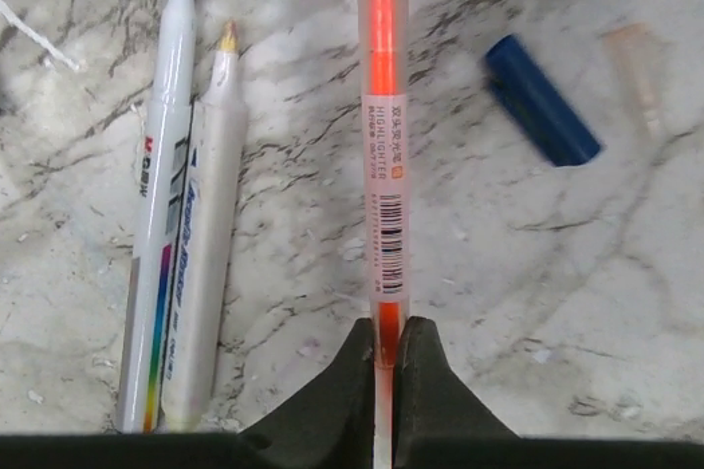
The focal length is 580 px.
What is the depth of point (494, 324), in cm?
18.7
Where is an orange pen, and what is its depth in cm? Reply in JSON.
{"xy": [382, 7], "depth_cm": 11.5}
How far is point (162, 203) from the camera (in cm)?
14.5
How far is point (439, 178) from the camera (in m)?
0.169
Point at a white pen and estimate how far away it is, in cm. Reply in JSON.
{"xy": [221, 110], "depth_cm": 14.2}
